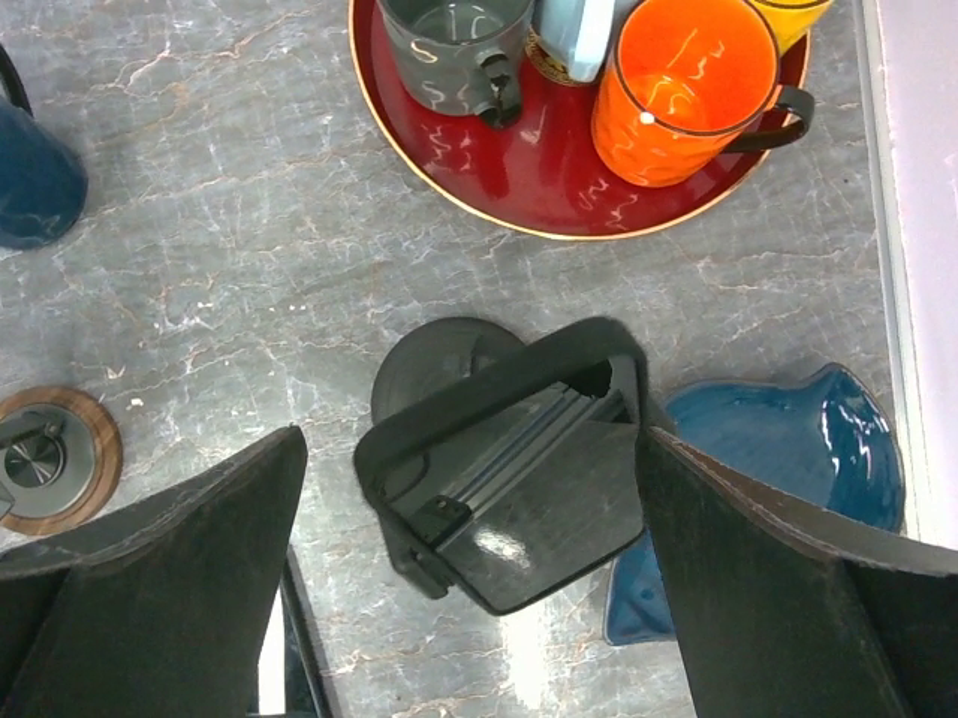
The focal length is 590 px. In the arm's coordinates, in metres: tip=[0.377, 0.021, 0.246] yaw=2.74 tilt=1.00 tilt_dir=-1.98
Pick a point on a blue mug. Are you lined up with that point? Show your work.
Blue mug: pixel (41, 175)
Where the gripper would land if it went straight down: (468, 442)
Offset right in the picture ≈ -0.254 m
Offset up in the picture ≈ 0.158 m
Picture right, in the arm's axes = (cos(yaw), sin(yaw)) = (cos(2.74), sin(2.74)) = (-0.920, 0.391)
Picture up, in the arm's axes = (-sin(yaw), cos(yaw)) = (-0.391, -0.920)
Move = offset right × picture right + offset up × picture up = -0.254 × (-0.920, 0.391) + 0.158 × (-0.391, -0.920) = (0.172, -0.245) m
Target = tip + move = (0.377, 0.021) + (0.172, -0.245) = (0.549, -0.224) m
Distance to move = √(0.172² + (-0.245)²) = 0.299 m
Lined up (within 0.02 m)? 0.299 ≥ 0.02, so no
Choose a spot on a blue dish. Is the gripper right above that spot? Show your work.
Blue dish: pixel (816, 437)
Where the gripper would land if it went straight down: (468, 442)
Offset right in the picture ≈ 0.210 m
Offset up in the picture ≈ 0.001 m
Picture right, in the arm's axes = (cos(yaw), sin(yaw)) = (cos(2.74), sin(2.74)) = (-0.920, 0.391)
Picture up, in the arm's axes = (-sin(yaw), cos(yaw)) = (-0.391, -0.920)
Move = offset right × picture right + offset up × picture up = 0.210 × (-0.920, 0.391) + 0.001 × (-0.391, -0.920) = (-0.194, 0.081) m
Target = tip + move = (0.377, 0.021) + (-0.194, 0.081) = (0.183, 0.102) m
Distance to move = √((-0.194)² + 0.081²) = 0.210 m
Lined up (within 0.02 m)? 0.210 ≥ 0.02, so no
